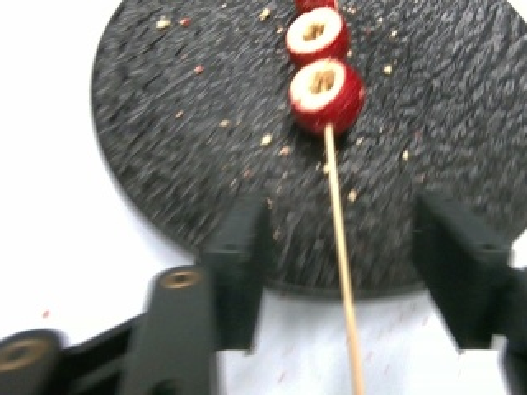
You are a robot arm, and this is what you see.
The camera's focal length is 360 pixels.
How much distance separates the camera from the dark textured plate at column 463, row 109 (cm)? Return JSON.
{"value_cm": 16.9}
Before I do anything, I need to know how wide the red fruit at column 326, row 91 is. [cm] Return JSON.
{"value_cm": 2.9}
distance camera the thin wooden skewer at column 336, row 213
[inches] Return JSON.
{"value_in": 5.2}
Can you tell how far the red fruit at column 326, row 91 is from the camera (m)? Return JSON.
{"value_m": 0.142}
